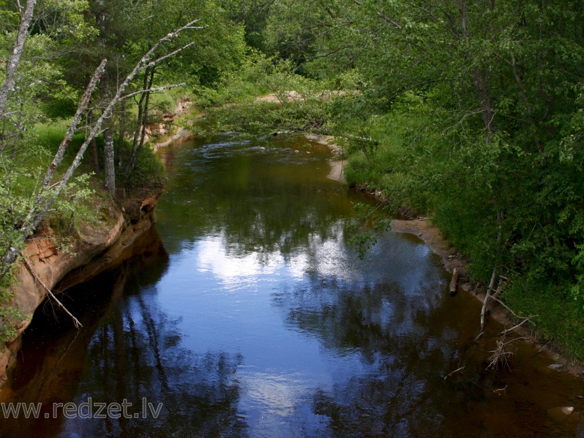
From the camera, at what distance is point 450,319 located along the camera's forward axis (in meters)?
12.0

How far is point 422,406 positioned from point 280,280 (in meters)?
6.26

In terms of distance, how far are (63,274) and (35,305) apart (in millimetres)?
1987

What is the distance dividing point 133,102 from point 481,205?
12.9 m

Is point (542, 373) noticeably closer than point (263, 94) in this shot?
Yes

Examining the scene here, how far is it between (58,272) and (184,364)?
4096mm

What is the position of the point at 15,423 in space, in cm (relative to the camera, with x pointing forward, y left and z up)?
(861, 443, -327)

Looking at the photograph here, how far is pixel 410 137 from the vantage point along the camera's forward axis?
11.6 meters

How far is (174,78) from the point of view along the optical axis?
19.2 meters

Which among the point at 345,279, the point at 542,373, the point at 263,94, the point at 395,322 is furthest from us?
the point at 263,94

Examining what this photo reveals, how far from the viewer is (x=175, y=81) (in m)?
19.3

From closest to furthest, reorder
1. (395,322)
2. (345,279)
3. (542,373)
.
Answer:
(542,373) < (395,322) < (345,279)

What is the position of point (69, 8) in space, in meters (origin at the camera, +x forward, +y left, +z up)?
(12.21, 5.04, 4.78)

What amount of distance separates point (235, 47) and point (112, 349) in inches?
632

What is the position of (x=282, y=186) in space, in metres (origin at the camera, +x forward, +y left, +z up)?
(23.98, 0.44, 1.46)

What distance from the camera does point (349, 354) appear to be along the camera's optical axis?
10803 millimetres

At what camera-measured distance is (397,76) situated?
11.2 meters

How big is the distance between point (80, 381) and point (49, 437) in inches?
62.9

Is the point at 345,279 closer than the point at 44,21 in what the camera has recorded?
No

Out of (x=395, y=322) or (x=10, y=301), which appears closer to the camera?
(x=10, y=301)

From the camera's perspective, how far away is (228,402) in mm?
9229

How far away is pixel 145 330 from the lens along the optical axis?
11904mm

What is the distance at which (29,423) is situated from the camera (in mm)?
8633
